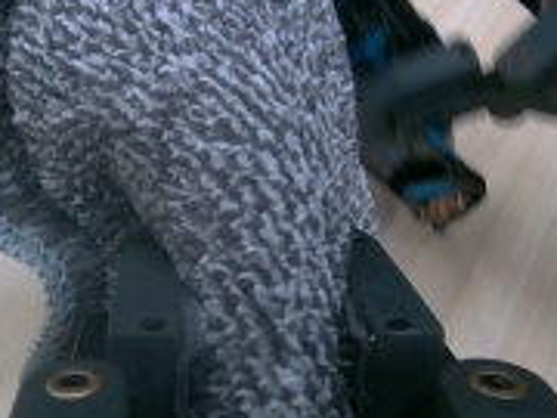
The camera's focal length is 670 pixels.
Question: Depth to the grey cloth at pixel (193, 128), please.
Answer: 9 cm from the camera.

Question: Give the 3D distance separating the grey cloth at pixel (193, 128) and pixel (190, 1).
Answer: My estimate is 2 cm.

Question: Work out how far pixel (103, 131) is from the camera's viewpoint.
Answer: Roughly 9 cm from the viewpoint.

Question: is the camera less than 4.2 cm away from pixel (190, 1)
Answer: no

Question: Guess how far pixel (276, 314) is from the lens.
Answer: Approximately 8 cm.

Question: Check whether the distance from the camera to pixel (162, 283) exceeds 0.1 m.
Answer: no

